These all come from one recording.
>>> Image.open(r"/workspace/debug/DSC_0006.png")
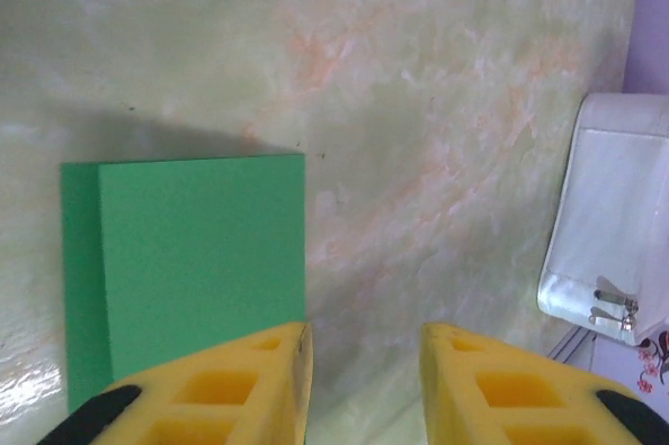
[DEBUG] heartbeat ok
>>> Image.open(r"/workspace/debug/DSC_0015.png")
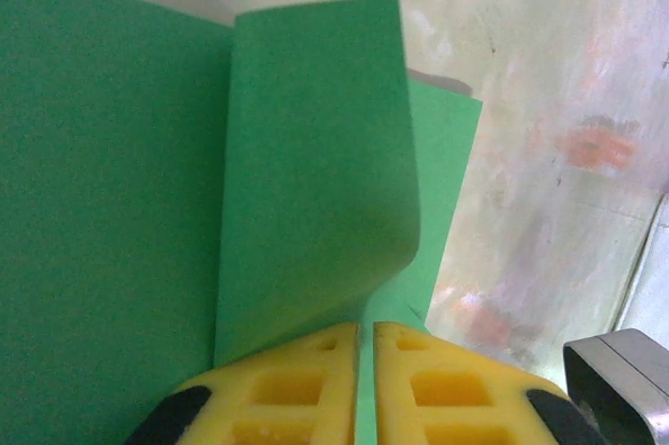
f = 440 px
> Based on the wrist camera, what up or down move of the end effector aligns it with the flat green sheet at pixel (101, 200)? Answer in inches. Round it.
2 inches up
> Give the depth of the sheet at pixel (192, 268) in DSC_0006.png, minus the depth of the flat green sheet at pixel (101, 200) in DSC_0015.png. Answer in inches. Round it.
4 inches
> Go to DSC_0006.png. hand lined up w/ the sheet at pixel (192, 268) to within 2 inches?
no
